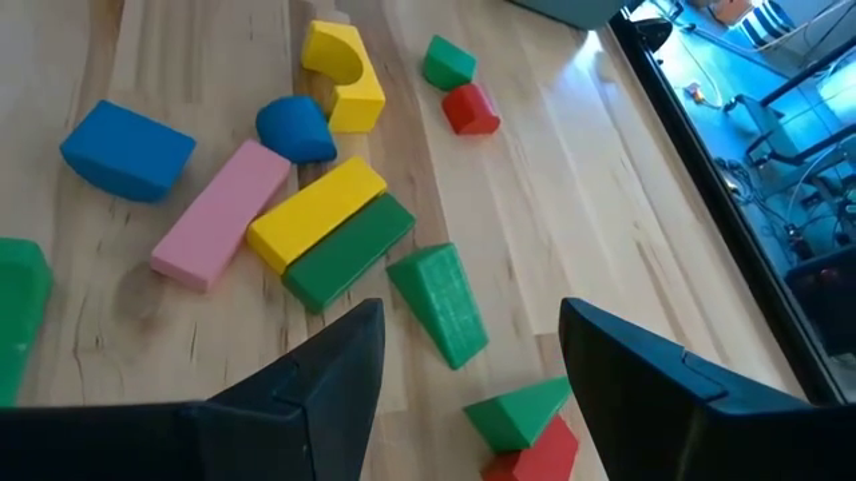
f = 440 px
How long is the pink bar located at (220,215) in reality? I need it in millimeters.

76 millimeters, roughly.

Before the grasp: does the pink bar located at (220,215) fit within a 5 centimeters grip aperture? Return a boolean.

true

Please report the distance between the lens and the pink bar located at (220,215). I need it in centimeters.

Somewhere near 19.0 centimeters.

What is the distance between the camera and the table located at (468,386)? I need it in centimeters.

I'd estimate 22.2 centimeters.

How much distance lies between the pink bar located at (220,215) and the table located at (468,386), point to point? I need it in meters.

They're about 0.144 meters apart.

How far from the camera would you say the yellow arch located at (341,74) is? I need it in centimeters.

About 27.0 centimeters from the camera.

